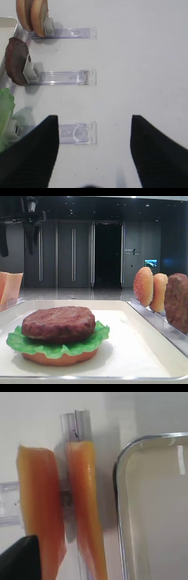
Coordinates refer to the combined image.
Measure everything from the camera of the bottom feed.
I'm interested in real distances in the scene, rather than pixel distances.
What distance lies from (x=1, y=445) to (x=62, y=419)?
0.05 metres

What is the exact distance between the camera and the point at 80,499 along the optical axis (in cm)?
17.9

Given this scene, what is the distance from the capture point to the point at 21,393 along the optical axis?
244mm

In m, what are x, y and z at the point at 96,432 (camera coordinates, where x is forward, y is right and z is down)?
(0.247, 0.002, -0.042)

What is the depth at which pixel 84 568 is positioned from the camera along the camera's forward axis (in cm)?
26.7

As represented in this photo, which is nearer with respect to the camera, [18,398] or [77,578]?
[18,398]

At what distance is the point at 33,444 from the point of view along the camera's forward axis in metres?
0.25

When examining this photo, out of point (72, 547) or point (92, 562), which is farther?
point (72, 547)

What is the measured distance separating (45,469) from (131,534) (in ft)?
0.34

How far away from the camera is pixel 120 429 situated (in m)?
0.25

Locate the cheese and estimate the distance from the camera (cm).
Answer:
(42, 516), 17.4 cm

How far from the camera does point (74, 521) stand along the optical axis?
258mm

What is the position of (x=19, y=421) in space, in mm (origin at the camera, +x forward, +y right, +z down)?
(248, -58, -50)

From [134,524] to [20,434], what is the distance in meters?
0.12

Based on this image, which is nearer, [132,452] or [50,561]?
[50,561]

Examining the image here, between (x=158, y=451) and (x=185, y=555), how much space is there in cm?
9.2

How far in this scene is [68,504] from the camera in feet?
0.83

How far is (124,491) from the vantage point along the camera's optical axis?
0.26 metres
